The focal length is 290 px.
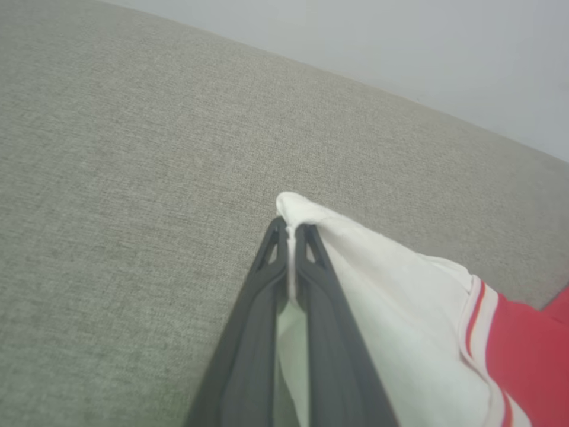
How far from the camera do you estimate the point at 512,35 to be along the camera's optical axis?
18.08 inches

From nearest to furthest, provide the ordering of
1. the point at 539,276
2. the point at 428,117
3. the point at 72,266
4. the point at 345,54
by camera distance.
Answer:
the point at 72,266 < the point at 539,276 < the point at 428,117 < the point at 345,54

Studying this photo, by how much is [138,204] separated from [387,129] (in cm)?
23.7

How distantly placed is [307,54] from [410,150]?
357 millimetres

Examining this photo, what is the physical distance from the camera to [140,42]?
278 millimetres

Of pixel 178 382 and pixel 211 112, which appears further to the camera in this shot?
pixel 211 112

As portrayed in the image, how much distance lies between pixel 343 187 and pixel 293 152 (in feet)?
0.155

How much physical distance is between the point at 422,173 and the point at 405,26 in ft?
1.239

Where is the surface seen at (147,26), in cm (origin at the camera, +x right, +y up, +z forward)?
(-14.9, 20.3, 31.0)

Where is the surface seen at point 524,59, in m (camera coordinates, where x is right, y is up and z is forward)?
(0.446, 0.287, 0.482)

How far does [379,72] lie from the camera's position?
53.6 cm

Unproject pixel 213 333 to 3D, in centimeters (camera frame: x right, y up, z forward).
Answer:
(-3.2, -5.5, 13.6)

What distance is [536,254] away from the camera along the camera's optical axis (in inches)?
8.70

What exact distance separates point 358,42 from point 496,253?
1.475 ft

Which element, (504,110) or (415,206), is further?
(504,110)

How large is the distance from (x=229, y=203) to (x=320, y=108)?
0.505 feet

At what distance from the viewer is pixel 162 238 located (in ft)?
0.512

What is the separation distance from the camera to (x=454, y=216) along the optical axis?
0.732 ft

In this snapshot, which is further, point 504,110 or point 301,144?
point 504,110

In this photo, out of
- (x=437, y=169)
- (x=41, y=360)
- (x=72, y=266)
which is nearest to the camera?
(x=41, y=360)

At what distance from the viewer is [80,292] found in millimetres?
133

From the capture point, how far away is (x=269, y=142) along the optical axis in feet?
0.733

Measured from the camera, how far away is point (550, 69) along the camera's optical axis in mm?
489
